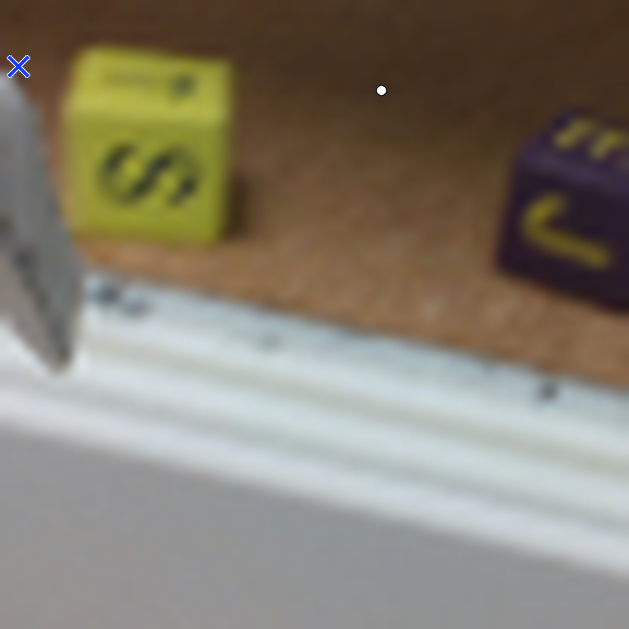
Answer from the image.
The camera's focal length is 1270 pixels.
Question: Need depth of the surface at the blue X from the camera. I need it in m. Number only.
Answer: 0.404

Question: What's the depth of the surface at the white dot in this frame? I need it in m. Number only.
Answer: 0.421

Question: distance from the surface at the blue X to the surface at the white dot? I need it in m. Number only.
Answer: 0.115

